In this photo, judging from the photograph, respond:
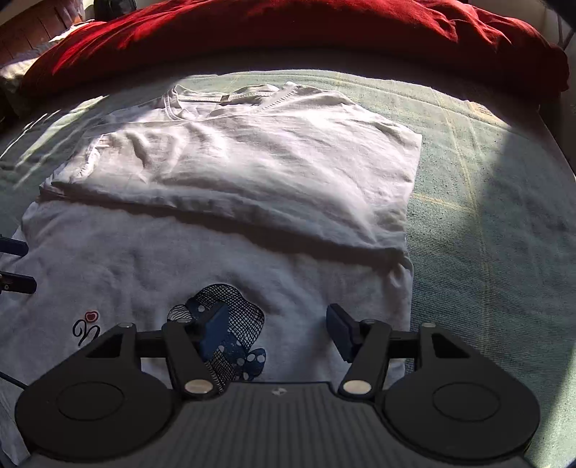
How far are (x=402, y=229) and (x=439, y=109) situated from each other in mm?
244

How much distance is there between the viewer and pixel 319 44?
0.39 m

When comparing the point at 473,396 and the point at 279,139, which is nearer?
the point at 473,396

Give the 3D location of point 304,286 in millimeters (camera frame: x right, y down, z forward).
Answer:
(16, 25, 170)

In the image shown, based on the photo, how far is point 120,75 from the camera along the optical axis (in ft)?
1.63

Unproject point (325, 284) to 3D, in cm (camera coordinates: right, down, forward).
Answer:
(3.0, 2.4, 16.9)

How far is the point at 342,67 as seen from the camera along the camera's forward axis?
13.80 inches

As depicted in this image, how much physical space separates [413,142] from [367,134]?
5.1cm

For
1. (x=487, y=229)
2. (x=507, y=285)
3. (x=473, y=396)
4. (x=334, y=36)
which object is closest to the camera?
(x=473, y=396)

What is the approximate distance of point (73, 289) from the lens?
18.4 cm

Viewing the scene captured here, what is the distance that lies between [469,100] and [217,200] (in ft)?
1.40

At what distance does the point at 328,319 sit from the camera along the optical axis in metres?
0.14

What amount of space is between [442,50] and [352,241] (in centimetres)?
44.8

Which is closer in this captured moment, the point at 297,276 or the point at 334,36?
the point at 297,276

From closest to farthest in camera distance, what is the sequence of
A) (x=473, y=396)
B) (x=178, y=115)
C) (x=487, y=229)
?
(x=473, y=396)
(x=487, y=229)
(x=178, y=115)

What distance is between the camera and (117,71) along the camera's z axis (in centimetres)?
48.4

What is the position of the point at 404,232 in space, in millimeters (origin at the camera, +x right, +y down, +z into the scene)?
(91, -11, 180)

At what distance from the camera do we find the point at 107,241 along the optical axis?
20.4cm

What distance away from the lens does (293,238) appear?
0.18m

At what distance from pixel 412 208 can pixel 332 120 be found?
0.12 meters

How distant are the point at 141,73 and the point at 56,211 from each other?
0.43 meters

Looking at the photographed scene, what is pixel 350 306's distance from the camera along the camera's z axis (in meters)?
0.16
